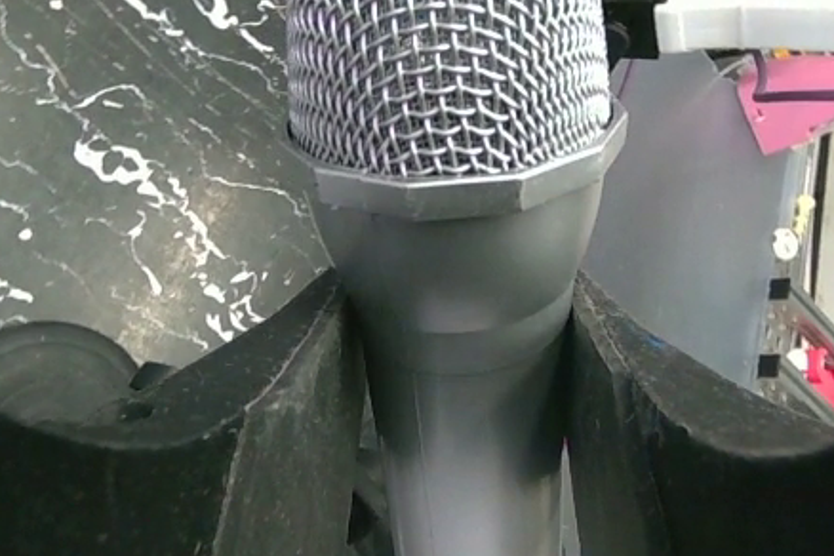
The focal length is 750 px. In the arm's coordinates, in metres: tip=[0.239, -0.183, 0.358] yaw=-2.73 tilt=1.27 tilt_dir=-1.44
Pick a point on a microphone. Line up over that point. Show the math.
Microphone: at (457, 130)
Spot straight below the gripper: (44, 358)
Gap right in the picture ≈ -0.037 m (as if seen from straight overhead; perspective puts the point's pixel right of the landing spot)
Gap up in the picture ≈ 0.011 m
Picture right, in the arm's axes = (cos(yaw), sin(yaw)) = (cos(-2.73), sin(-2.73)) = (-0.916, -0.400)
Picture up, in the arm's axes = (-sin(yaw), cos(yaw)) = (0.400, -0.916)
Move = gap right · picture right + gap up · picture up = -0.037 · (-0.916, -0.400) + 0.011 · (0.400, -0.916) = (0.038, 0.005) m
Target = tip + move = (0.239, -0.183) + (0.038, 0.005) = (0.277, -0.178) m
Length of the move = √(0.038² + 0.005²) = 0.038 m
Lined up before moving (within 0.02 m)? 0.038 ≥ 0.02, so no
